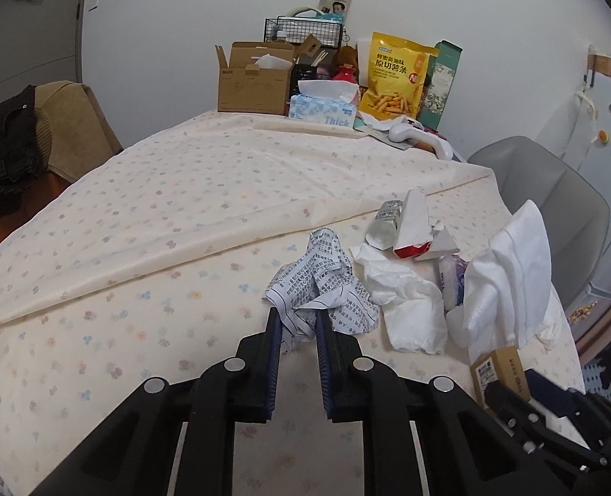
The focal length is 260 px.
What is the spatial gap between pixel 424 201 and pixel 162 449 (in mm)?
226

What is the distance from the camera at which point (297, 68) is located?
71.4 cm

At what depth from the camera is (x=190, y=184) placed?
0.924 ft

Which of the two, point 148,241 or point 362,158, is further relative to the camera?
point 362,158

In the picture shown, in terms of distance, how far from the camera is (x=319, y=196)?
0.976 feet

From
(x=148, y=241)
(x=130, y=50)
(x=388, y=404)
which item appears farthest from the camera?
(x=130, y=50)

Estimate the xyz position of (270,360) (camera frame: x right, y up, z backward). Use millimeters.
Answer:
(-11, -37, -81)

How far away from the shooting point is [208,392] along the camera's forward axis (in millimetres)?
61

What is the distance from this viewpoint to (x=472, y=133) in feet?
2.819

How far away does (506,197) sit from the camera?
56.8 cm

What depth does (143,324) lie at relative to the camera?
148mm

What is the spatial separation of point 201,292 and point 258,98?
0.507 m

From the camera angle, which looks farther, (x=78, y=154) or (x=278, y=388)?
(x=78, y=154)

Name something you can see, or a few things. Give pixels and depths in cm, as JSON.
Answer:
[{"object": "crumpled printed paper", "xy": [327, 283], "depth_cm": 13.4}, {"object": "flowered tablecloth", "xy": [146, 214], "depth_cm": 23.1}, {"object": "tissue box", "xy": [322, 109], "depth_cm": 49.2}, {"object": "white pleated face mask", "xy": [511, 274], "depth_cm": 12.3}, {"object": "yellow snack bag", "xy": [395, 77], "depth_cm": 63.9}, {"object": "open cardboard box", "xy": [254, 81], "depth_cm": 49.8}]

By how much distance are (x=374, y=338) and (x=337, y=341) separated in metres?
0.092

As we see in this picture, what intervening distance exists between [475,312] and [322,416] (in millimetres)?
106

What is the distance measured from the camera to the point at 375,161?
38.7 cm

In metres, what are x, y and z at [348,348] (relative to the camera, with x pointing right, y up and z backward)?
(0.016, -0.036, -0.089)
